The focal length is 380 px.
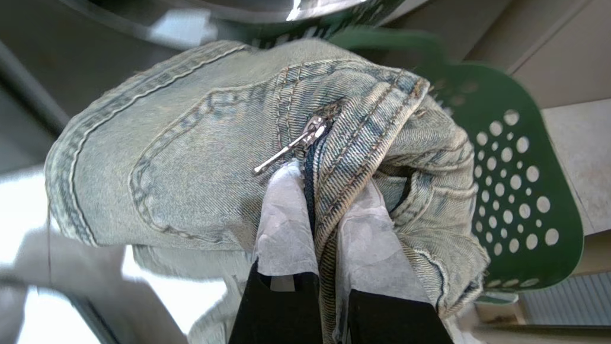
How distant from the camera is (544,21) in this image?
0.544 metres

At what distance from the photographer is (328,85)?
0.441 ft

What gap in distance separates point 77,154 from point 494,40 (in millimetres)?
601

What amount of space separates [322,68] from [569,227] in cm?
42.1

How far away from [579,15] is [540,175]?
0.231 meters

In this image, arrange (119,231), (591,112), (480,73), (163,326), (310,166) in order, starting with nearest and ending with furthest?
1. (310,166)
2. (119,231)
3. (480,73)
4. (163,326)
5. (591,112)

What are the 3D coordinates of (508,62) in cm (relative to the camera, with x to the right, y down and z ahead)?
(31.7, -17.1, 61.8)

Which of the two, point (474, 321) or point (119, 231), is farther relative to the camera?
point (474, 321)

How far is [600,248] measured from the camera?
434mm

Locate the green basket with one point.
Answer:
(521, 191)

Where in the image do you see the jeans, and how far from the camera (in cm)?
(189,166), 15.2 cm

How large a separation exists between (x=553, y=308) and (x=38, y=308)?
0.633 meters

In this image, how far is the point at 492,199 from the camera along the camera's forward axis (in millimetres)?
545

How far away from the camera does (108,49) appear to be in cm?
40.8

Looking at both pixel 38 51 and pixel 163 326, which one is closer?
pixel 38 51

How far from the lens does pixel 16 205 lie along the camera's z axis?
0.633 metres

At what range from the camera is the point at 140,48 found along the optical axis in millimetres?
414

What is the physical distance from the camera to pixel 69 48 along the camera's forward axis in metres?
0.396

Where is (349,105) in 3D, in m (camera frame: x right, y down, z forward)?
(0.014, -0.021, 0.125)
